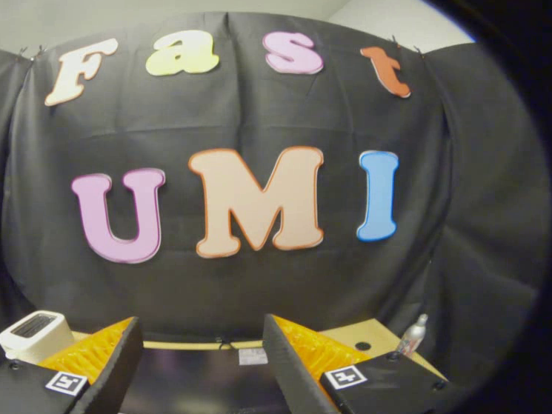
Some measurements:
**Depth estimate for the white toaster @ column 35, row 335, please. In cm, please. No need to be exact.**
Its depth is about 27 centimetres.

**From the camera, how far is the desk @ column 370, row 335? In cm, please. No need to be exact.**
Around 67 centimetres.

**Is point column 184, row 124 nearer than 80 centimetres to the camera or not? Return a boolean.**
True

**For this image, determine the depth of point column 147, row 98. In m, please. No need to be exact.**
Looks like 0.59 metres.

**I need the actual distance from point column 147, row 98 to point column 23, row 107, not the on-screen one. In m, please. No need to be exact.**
About 0.58 metres, straight-line.

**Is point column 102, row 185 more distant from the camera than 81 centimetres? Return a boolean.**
False

